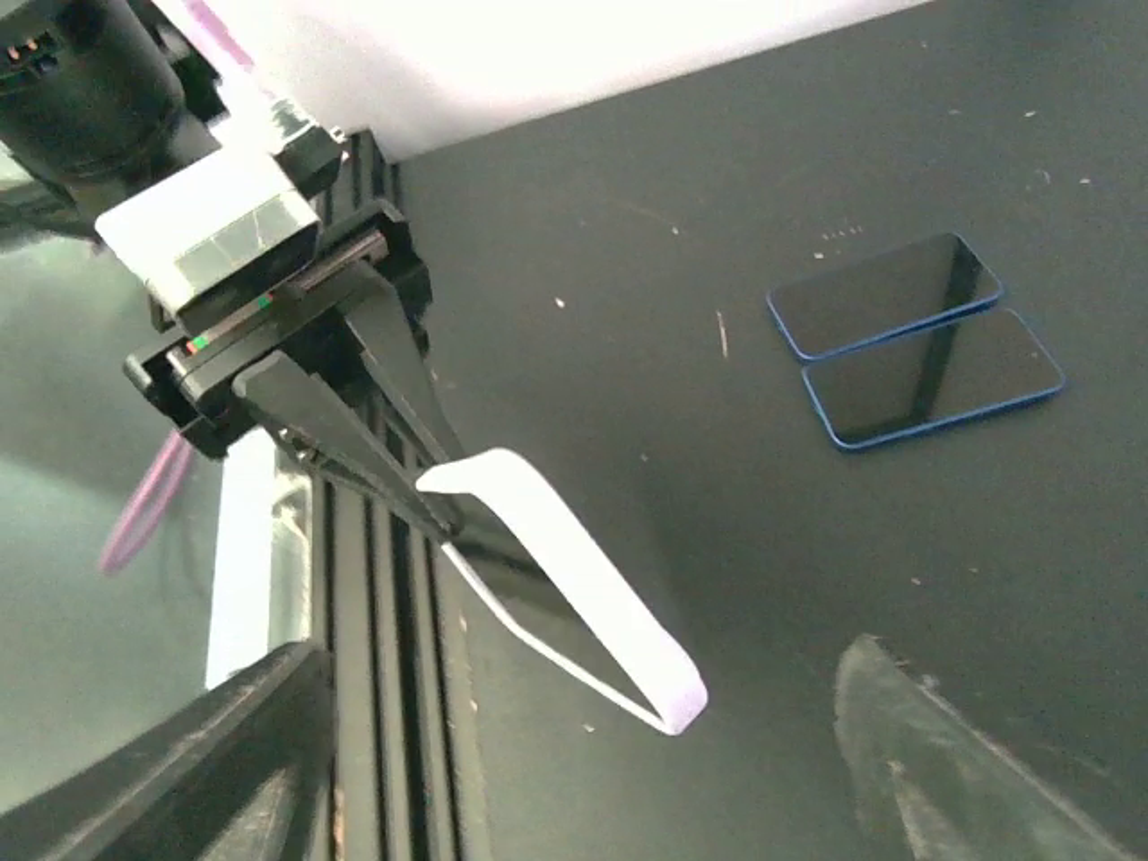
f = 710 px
**I'm curious how long the phone at (x=974, y=366) is. [cm]**
It comes to about 15.3 cm.

